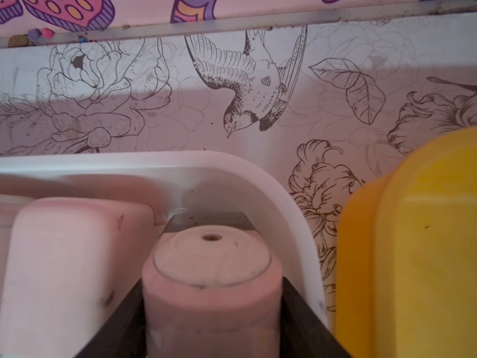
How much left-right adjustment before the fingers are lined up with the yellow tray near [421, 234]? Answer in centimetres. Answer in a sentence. Lining my fingers up with the yellow tray takes a sideways move of 14.3 centimetres right.
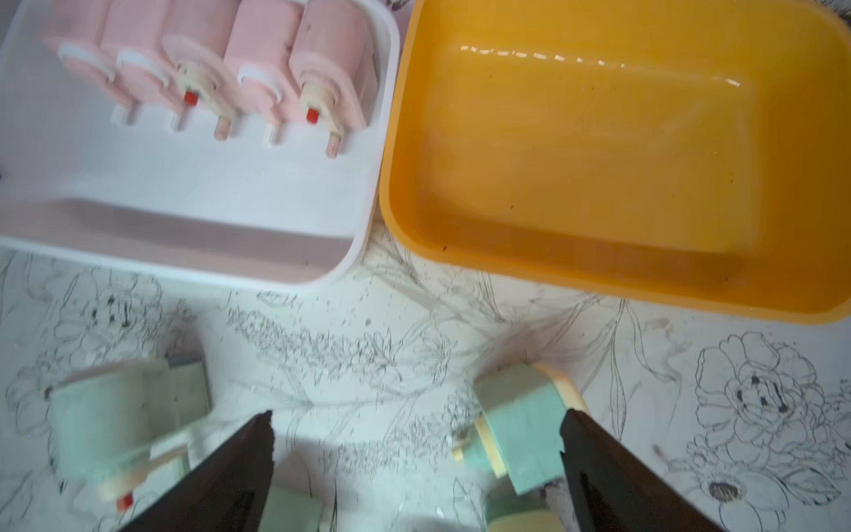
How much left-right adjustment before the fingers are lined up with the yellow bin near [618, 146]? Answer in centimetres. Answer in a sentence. Lining my fingers up with the yellow bin takes a sideways move of 19.7 centimetres right.
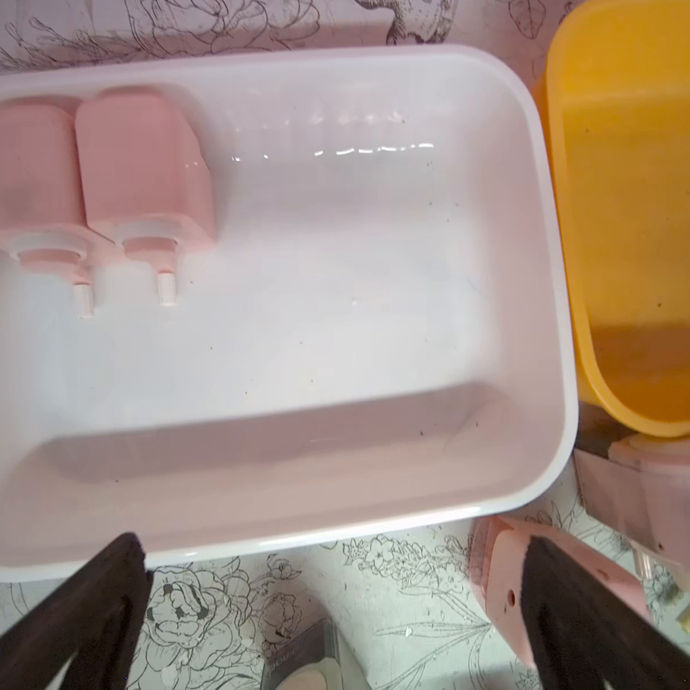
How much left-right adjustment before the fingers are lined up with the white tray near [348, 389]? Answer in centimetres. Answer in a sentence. Lining my fingers up with the white tray takes a sideways move of 0.9 centimetres right.
